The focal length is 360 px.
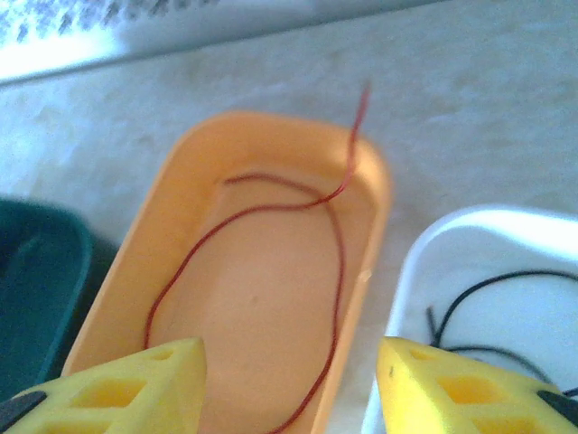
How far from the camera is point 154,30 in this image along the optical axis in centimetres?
39.2

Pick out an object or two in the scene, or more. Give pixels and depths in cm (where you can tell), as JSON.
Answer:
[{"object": "black cable", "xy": [452, 308]}, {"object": "white tray", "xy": [424, 262], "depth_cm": 20.4}, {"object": "orange tray", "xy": [254, 308], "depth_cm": 27.0}]

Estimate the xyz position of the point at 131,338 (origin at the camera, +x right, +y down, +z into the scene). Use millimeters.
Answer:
(-117, 87, 261)

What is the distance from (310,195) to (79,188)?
243 mm

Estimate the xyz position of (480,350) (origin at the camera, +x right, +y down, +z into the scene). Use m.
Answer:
(0.122, 0.082, 0.224)

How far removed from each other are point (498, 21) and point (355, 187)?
0.210 metres

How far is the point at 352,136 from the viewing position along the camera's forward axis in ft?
0.760

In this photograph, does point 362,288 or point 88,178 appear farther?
point 88,178

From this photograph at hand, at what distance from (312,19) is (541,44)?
0.210 m

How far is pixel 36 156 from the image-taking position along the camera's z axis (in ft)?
1.293

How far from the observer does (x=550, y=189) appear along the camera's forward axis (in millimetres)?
252

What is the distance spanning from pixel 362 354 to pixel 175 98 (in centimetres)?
30.9

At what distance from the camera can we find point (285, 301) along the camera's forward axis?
26.6 cm

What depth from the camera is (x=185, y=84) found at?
377mm

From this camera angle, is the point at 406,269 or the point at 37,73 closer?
the point at 406,269

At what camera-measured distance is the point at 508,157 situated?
26.7cm

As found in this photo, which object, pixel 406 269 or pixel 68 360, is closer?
pixel 406 269

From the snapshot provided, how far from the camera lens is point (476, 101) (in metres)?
0.290
